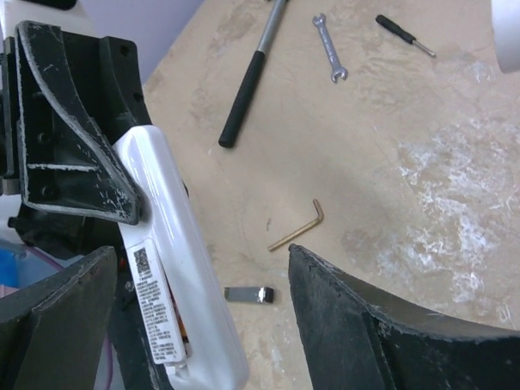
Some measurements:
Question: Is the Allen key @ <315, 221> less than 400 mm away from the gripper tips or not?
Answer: Yes

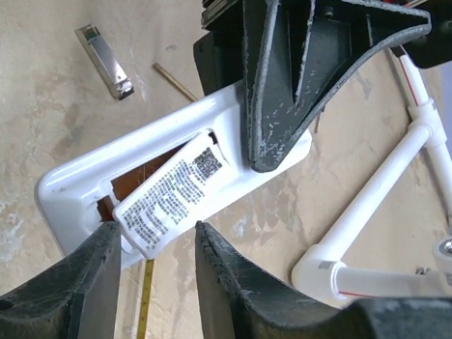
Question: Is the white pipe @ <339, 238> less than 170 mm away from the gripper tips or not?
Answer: No

